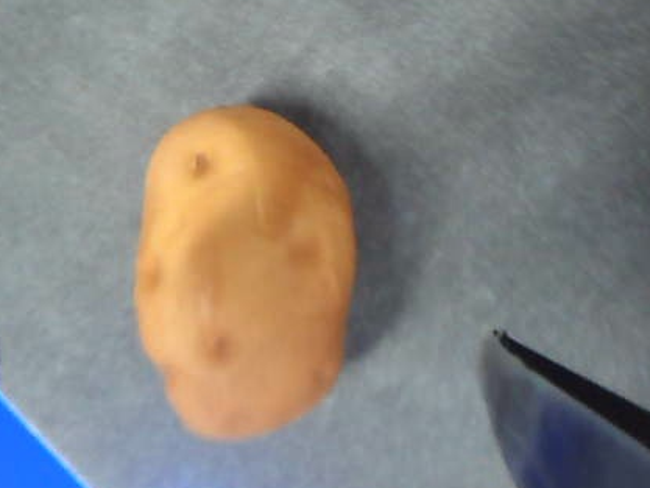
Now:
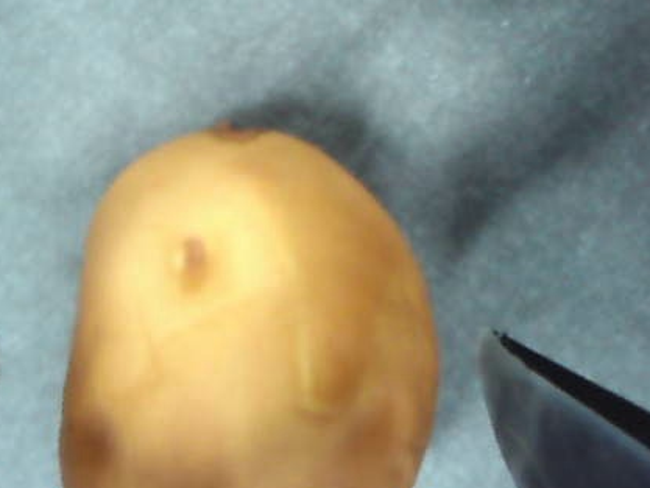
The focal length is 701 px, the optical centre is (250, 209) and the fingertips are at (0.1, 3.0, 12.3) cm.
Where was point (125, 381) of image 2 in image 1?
[166, 233]
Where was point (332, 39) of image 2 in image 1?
[284, 62]
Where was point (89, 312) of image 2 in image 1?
[149, 204]
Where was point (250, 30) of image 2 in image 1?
[234, 62]
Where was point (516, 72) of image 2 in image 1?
[398, 66]
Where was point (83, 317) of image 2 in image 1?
[146, 208]
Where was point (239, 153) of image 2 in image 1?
[226, 113]
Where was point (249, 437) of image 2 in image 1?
[231, 248]
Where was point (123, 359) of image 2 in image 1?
[165, 221]
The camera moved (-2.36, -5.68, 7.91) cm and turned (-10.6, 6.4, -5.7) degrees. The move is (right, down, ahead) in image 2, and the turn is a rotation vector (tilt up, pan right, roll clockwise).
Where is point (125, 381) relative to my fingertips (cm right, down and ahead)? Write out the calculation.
Same point in image 1: (166, 233)
Lens distortion: small
With the camera's turn undone = (166, 233) rotated by (10.6, -6.4, 5.7) degrees = (88, 89)
Disparity in y = 89 − 381 = -292 px
Pixels from centre = 89 − 209 = -120 px
Depth = (focal length × move down − pixels from centre × move ahead) / disparity = (701 × (-5.68) − (-120) × 7.91) / (-292) = (-3981.68 − (-949.2)) / (-292) = -3032.48 / (-292) = 10.4 cm
Right of the camera = (x − centre x) × depth / focal length = (125 − 250) × 10.4 / 701 = -1.9 cm
Down from the camera = (y − centre y) × depth / focal length = (381 − 209) × 10.4 / 701 = 2.6 cm
Offset = (right, down, depth) − fingertips = (-1.9, 2.6, 10.4) − (0.1, 3.0, 12.3) = (-2.0, -0.4, -1.9) cm
Between the fingers? maybe
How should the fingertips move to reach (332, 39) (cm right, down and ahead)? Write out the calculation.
Same point in image 1: (284, 62)
Lens distortion: small
With the camera's turn undone = (284, 62) rotated by (10.6, -6.4, 5.7) degrees = (227, -80)
Disparity in y = -80 − 39 = -119 px
Pixels from centre = -80 − 209 = -289 px
Depth = (focal length × move down − pixels from centre × move ahead) / disparity = (701 × (-5.68) − (-289) × 7.91) / (-119) = (-3981.68 − (-2285.99)) / (-119) = -1695.69 / (-119) = 14.2 cm
Right of the camera = (x − centre x) × depth / focal length = (332 − 250) × 14.2 / 701 = 1.7 cm
Down from the camera = (y − centre y) × depth / focal length = (39 − 209) × 14.2 / 701 = -3.4 cm
Offset = (right, down, depth) − fingertips = (1.7, -3.4, 14.2) − (0.1, 3.0, 12.3) = (1.6, -6.4, 1.9) cm
Between the fingers? no
